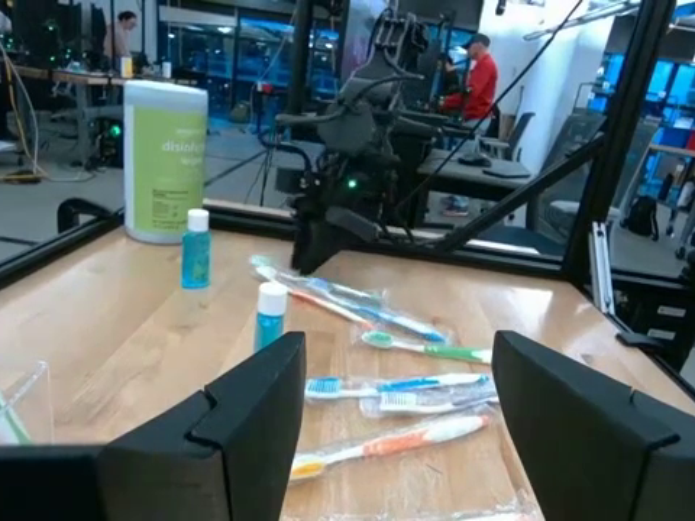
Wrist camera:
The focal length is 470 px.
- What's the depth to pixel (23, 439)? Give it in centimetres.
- 25.4 centimetres.
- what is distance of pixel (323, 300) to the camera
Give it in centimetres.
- 56.6 centimetres.
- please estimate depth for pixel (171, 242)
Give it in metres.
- 0.664 metres.
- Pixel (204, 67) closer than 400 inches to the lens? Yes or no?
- Yes.
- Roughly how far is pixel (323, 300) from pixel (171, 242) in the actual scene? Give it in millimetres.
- 251 millimetres.
